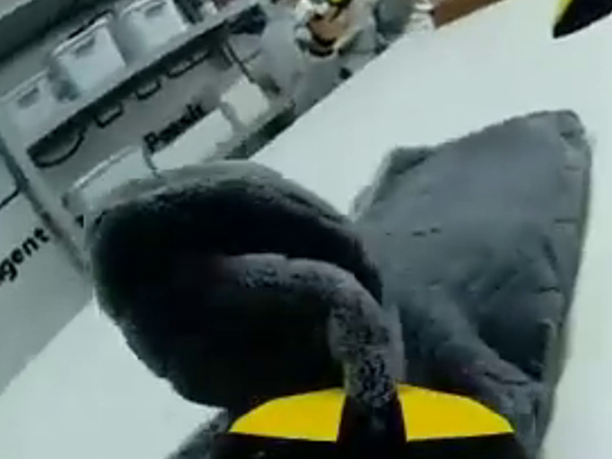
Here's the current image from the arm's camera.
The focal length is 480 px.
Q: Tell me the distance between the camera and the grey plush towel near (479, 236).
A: 23.4 centimeters
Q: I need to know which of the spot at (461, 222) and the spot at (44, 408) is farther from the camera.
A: The spot at (44, 408)
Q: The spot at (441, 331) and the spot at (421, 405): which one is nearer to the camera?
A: The spot at (421, 405)
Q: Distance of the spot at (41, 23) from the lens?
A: 208.2 centimeters
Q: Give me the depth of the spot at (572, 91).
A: 35.8 centimeters
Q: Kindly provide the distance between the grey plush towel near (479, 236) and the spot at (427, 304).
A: 4.8 centimeters
